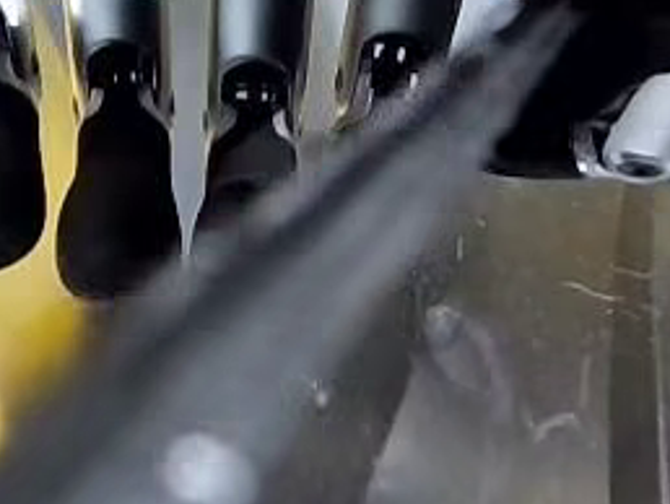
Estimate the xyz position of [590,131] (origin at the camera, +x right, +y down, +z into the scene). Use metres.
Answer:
(0.033, -0.016, 0.117)

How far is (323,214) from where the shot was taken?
0.436 ft

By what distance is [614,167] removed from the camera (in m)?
0.121

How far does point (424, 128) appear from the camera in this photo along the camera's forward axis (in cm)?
12.1

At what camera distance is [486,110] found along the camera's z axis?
0.387ft

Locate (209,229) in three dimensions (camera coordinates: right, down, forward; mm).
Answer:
(-20, -4, 127)

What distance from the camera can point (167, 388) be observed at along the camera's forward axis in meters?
0.152

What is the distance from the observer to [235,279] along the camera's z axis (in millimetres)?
138

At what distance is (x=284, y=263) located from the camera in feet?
0.449

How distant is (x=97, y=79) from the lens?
125mm

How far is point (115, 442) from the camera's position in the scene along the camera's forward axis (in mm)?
163

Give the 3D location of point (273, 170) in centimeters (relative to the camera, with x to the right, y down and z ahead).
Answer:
(-1.0, -1.3, 12.8)
